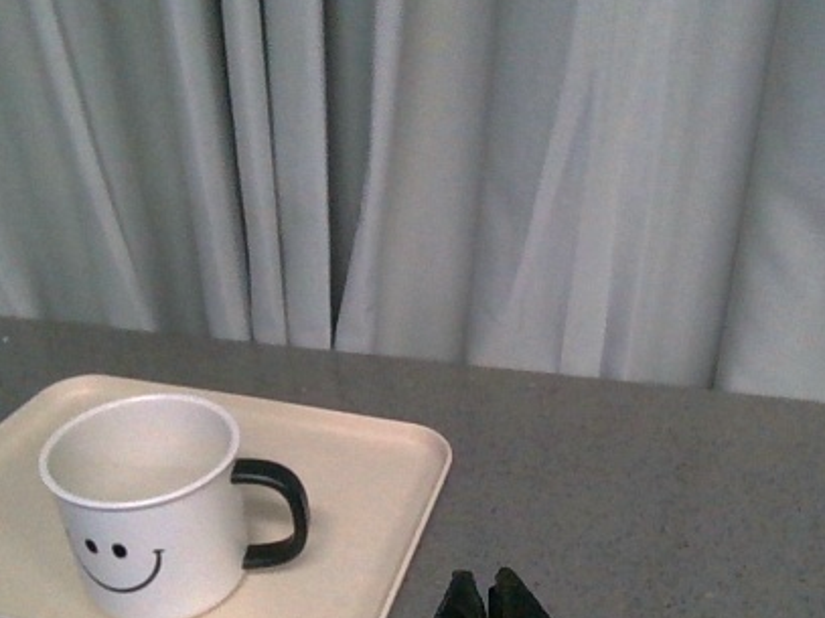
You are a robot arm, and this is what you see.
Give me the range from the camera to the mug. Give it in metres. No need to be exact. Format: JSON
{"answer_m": 0.44}
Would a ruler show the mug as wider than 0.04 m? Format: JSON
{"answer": true}
